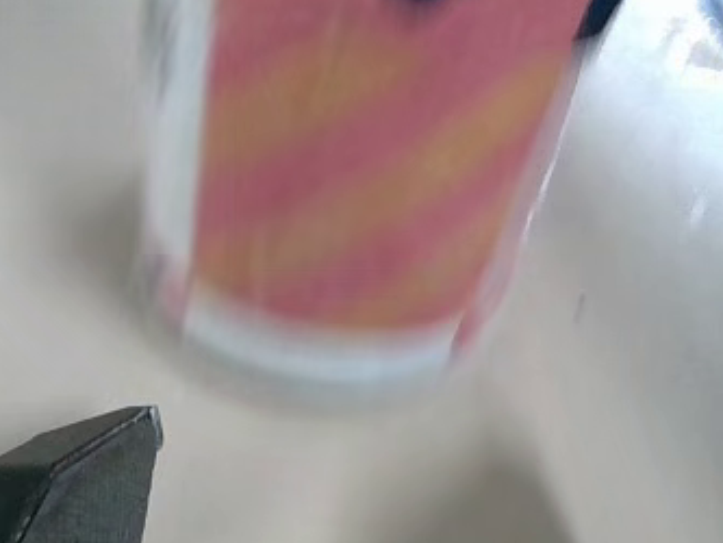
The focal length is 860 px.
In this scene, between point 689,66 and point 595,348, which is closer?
point 595,348

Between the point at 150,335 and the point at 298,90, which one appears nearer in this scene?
the point at 298,90

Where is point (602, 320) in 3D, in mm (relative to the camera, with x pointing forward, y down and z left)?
(143, 8, -41)

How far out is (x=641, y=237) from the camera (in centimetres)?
16.4

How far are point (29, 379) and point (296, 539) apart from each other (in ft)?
0.14

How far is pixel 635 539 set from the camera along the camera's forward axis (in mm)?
110

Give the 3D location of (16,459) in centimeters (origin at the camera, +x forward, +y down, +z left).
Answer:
(8.4, 1.9, 3.4)

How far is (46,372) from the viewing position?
0.375ft

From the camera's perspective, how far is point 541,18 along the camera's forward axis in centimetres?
8.9

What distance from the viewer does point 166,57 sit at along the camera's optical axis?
10.0 centimetres

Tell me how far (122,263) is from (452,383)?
0.05m

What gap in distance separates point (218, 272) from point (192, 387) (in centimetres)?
1.7

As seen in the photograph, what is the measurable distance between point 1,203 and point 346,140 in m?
0.07

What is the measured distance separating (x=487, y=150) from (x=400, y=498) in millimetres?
45

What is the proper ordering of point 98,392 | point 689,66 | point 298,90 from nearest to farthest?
point 298,90 → point 98,392 → point 689,66

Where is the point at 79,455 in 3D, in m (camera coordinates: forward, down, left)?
(0.086, 0.019, 0.029)

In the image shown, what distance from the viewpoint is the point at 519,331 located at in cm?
13.7

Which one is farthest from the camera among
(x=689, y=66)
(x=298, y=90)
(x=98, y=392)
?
(x=689, y=66)

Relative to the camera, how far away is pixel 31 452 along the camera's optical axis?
0.09 m

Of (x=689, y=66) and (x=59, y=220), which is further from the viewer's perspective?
(x=689, y=66)

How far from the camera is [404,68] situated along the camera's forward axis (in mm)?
89

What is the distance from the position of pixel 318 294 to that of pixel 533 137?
33 mm

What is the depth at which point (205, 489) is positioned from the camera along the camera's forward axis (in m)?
0.10
